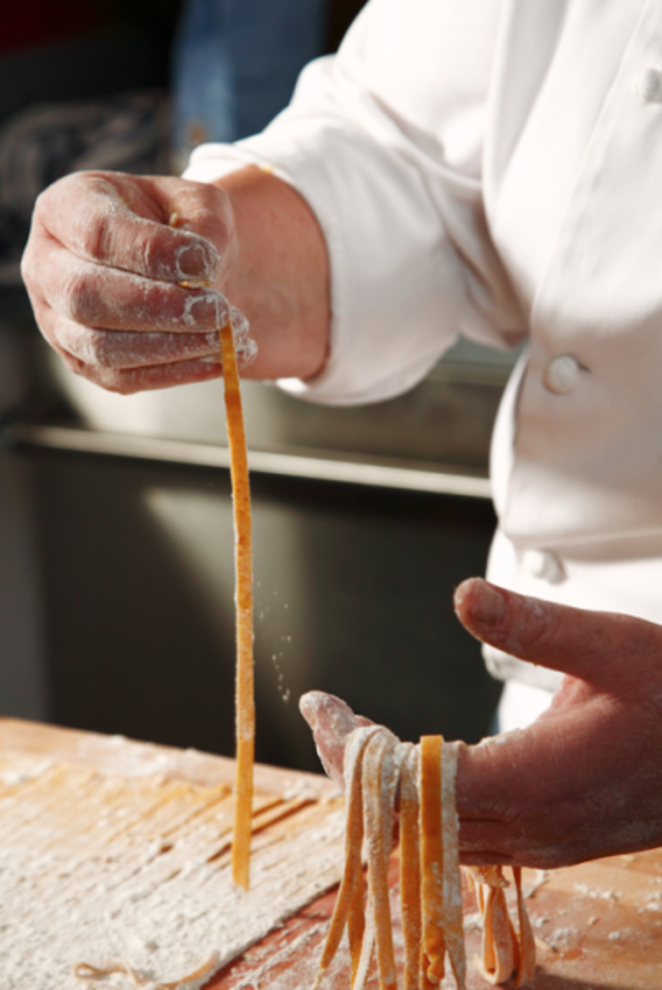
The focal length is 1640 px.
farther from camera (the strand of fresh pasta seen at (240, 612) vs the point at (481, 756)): The strand of fresh pasta seen at (240, 612)
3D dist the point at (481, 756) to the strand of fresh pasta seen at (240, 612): 14.9 cm
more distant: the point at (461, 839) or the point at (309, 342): The point at (309, 342)
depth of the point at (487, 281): 86.3 cm
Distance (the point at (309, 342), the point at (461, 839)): 31.6 cm
